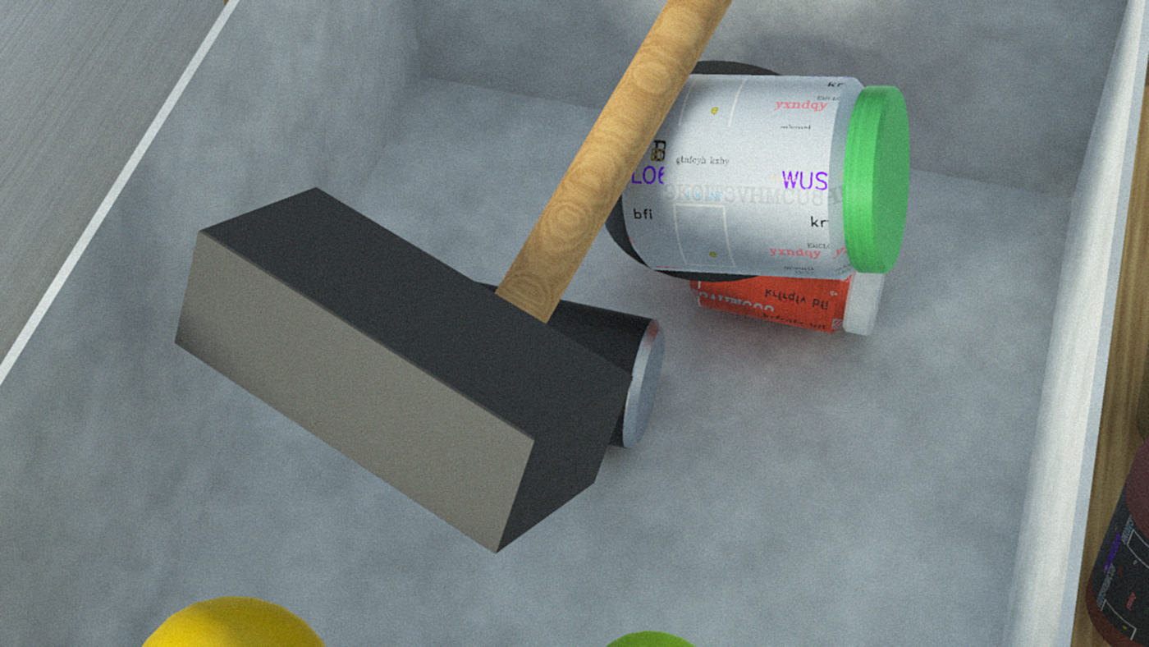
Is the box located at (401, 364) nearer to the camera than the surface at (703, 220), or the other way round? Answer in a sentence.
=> From the camera's viewpoint, the closer of the surface at (703, 220) and the box located at (401, 364) is the box located at (401, 364).
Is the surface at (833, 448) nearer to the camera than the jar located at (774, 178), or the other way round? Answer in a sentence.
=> From the camera's viewpoint, the closer of the jar located at (774, 178) and the surface at (833, 448) is the jar located at (774, 178).
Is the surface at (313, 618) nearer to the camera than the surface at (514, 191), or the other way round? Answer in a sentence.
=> From the camera's viewpoint, the closer of the surface at (514, 191) and the surface at (313, 618) is the surface at (313, 618).
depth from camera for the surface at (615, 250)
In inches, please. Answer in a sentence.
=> The estimated depth of the surface at (615, 250) from the camera is 39.8 in.
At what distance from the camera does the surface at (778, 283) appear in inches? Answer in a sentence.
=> The depth of the surface at (778, 283) is 36.6 in.
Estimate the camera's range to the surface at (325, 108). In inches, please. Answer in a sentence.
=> From the look of it, the surface at (325, 108) is 37.6 in from the camera.
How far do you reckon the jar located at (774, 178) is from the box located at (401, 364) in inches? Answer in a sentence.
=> A string stretched from the jar located at (774, 178) to the box located at (401, 364) would measure 7.6 in.
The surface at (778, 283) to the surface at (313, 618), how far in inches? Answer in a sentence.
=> Measured in 3D, the distance from the surface at (778, 283) to the surface at (313, 618) is 11.3 in.
